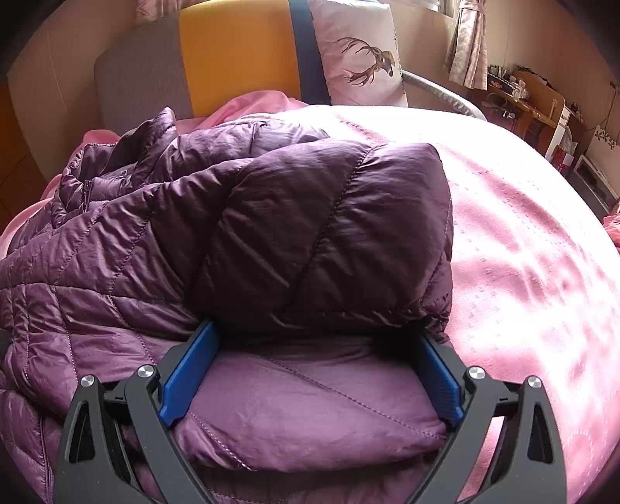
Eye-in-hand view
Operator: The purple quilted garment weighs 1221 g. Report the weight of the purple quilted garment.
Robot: 1221 g
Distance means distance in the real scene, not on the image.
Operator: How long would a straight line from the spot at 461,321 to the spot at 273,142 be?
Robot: 0.158 meters
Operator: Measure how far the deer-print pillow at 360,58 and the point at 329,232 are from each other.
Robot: 0.791 meters
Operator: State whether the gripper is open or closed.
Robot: The gripper is open, with its two jaws spread wide apart.
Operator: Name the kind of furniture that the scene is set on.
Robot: The scene is set on a bed.
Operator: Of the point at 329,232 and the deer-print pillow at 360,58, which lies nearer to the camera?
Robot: the point at 329,232
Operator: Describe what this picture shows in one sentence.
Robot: A gripper with blue pads is at a folded purple quilted jacket on a bed with pink bedding, with a deer-print pillow and a multicolored headboard behind it.
